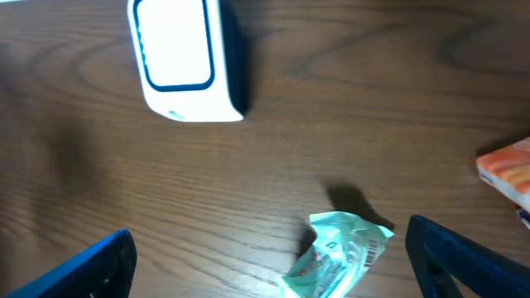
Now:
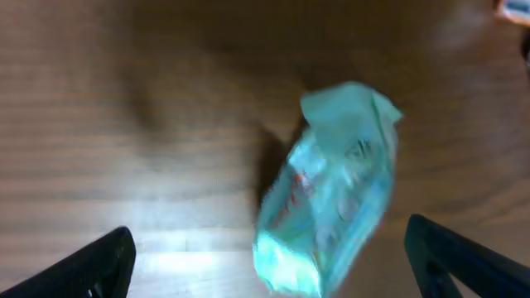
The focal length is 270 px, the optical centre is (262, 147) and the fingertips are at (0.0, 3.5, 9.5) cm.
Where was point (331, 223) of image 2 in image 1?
[320, 284]
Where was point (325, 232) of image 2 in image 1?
[319, 288]
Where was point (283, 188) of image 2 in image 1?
[306, 258]
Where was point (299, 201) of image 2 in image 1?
[312, 267]
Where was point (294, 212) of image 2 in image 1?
[308, 272]
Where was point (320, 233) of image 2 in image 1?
[316, 288]
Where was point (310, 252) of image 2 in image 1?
[304, 295]
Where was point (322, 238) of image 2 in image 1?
[316, 291]
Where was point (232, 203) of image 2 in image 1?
[282, 259]
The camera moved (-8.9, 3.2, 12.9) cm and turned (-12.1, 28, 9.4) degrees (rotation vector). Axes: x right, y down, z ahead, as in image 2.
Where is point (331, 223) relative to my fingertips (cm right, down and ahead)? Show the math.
Same point in image 1: (320, 284)
Lens distortion: small
Corrected for the turn = (320, 284) rotated by (12.1, -28, -9.4) degrees = (202, 218)
Disparity in x = 202 − 331 = -129 px
Pixels from centre = 202 − 262 = -60 px
Depth = (focal length × move right − pixels from centre × move ahead) ÷ disparity = (270 × (-8.9) − (-60) × 12.9) ÷ (-129) = (-2403 − (-774)) ÷ (-129) = -1629 ÷ (-129) = 12.6 cm
Right of the camera = (x − centre x) × depth ÷ focal length = (331 − 262) × 12.6 ÷ 270 = 3.2 cm
Down from the camera = (y − centre y) × depth ÷ focal length = (223 − 147) × 12.6 ÷ 270 = 3.5 cm
Offset = (right, down, depth) − fingertips = (3.2, 3.5, 12.6) − (0.0, 3.5, 9.5) = (3.2, 0.0, 3.1) cm
Would closing now pinch that exact spot? no
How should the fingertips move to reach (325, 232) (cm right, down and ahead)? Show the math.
Same point in image 1: (319, 288)
Lens distortion: small
Corrected for the turn = (319, 288) rotated by (12.1, -28, -9.4) degrees = (202, 222)
Disparity in x = 202 − 325 = -123 px
Pixels from centre = 202 − 262 = -60 px
Depth = (focal length × move right − pixels from centre × move ahead) ÷ disparity = (270 × (-8.9) − (-60) × 12.9) ÷ (-123) = (-2403 − (-774)) ÷ (-123) = -1629 ÷ (-123) = 13.2 cm
Right of the camera = (x − centre x) × depth ÷ focal length = (325 − 262) × 13.2 ÷ 270 = 3.1 cm
Down from the camera = (y − centre y) × depth ÷ focal length = (232 − 147) × 13.2 ÷ 270 = 4.2 cm
Offset = (right, down, depth) − fingertips = (3.1, 4.2, 13.2) − (0.0, 3.5, 9.5) = (3.1, 0.7, 3.7) cm
Would closing now pinch that exact spot? no
